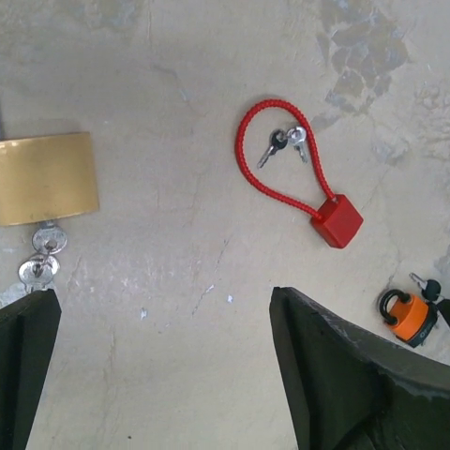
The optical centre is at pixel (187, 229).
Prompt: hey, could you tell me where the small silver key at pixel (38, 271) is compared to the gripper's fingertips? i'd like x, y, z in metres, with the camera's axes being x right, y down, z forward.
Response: (-0.082, 0.001, 0.095)

